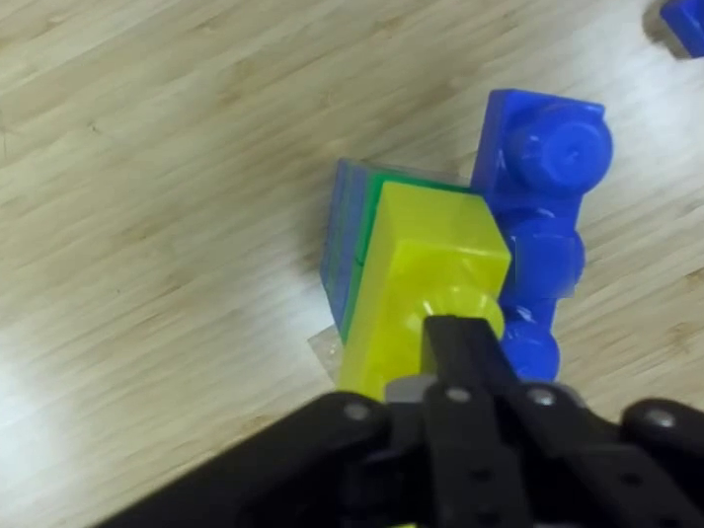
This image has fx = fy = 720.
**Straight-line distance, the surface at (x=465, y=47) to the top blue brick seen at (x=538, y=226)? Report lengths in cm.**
roughly 17.5cm

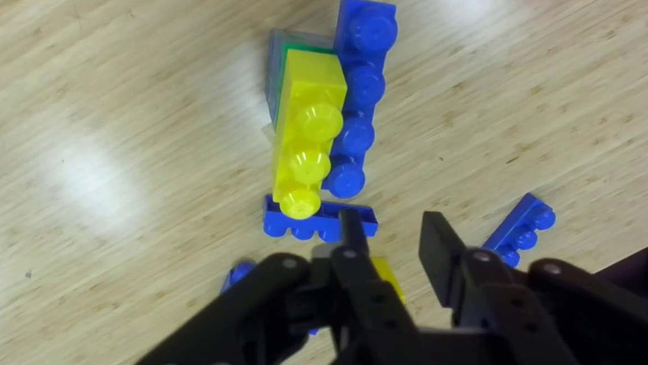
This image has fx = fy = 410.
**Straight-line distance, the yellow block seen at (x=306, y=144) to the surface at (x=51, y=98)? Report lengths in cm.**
roughly 28.2cm

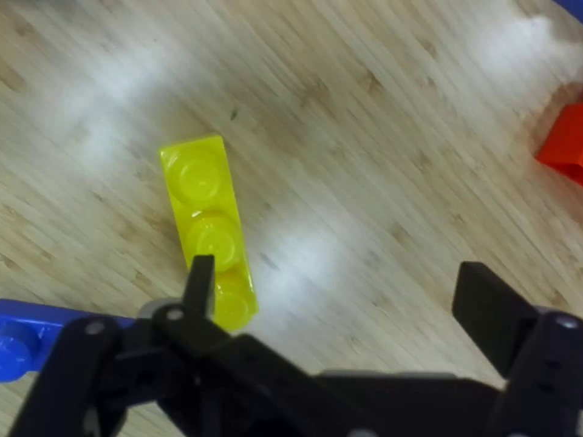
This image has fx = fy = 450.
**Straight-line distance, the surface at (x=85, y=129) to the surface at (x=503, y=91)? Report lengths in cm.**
roughly 23.9cm

